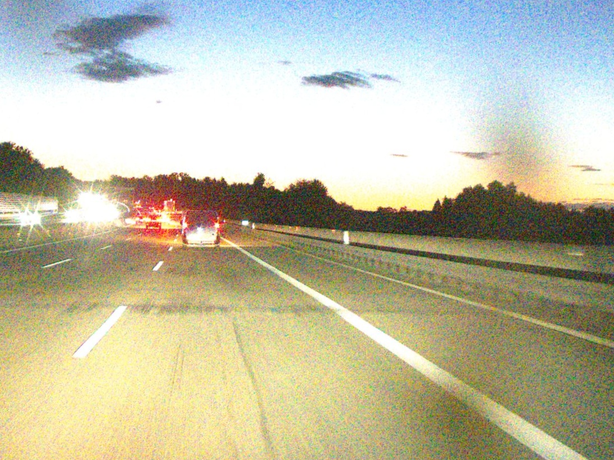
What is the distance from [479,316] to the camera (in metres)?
15.8

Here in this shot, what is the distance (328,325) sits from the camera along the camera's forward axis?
45.7 feet

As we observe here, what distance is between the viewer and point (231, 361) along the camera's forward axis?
10165 millimetres

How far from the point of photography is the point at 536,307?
16.9m

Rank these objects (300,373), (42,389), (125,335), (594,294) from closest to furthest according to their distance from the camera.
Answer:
(42,389) < (300,373) < (125,335) < (594,294)

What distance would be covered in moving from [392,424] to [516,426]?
38.6 inches

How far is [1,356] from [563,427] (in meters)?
6.12

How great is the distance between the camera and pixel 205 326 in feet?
44.3

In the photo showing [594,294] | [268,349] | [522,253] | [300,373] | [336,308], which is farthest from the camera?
[522,253]

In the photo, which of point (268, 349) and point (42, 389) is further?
point (268, 349)

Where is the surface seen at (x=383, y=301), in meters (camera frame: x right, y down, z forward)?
(1.52, 1.38, 18.53)

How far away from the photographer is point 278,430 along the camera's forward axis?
6.83 m

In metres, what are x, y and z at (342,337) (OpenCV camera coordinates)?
(0.48, 1.42, 12.66)

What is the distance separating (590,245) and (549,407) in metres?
9.82

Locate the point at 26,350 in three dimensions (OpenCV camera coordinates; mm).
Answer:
(-3314, 1360, 10459)

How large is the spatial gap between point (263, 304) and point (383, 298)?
3335mm

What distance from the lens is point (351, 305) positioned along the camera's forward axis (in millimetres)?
17594

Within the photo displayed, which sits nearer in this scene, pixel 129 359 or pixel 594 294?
pixel 129 359

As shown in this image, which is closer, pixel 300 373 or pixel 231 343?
pixel 300 373

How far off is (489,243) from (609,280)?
6.63 m

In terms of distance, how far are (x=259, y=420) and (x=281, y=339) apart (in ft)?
16.3

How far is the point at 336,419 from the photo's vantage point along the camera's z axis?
7307 millimetres

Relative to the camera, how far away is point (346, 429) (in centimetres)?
693
